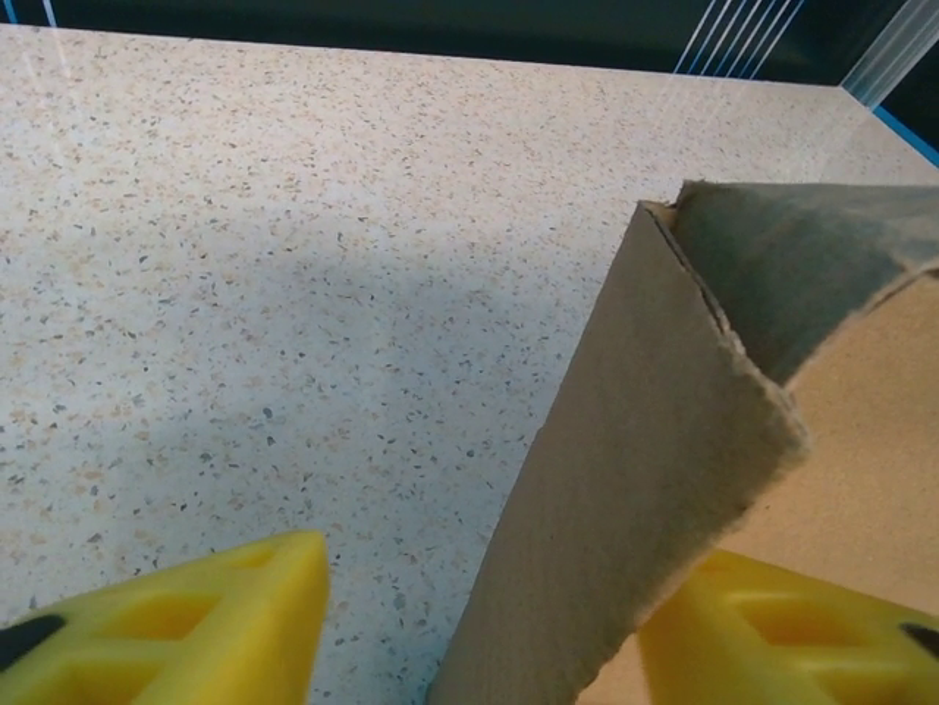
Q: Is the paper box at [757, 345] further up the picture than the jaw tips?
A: Yes.
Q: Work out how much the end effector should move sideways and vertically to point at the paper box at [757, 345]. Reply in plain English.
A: Needs 29mm right and 46mm up to point at the paper box at [757, 345].
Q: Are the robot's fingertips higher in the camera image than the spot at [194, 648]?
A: Yes.
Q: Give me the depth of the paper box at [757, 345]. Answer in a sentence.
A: It's roughly 60mm from the lens.
